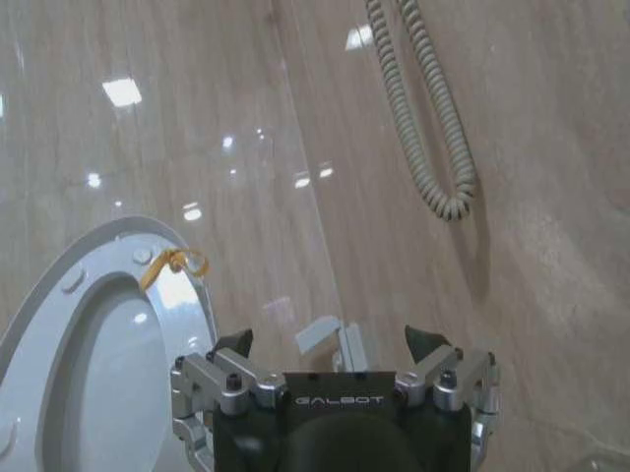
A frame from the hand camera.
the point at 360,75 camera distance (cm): 53.8
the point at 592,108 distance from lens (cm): 19.7
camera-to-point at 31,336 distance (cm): 57.1
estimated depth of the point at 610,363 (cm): 21.3
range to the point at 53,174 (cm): 91.1
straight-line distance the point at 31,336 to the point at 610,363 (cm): 81.0
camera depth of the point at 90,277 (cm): 61.5
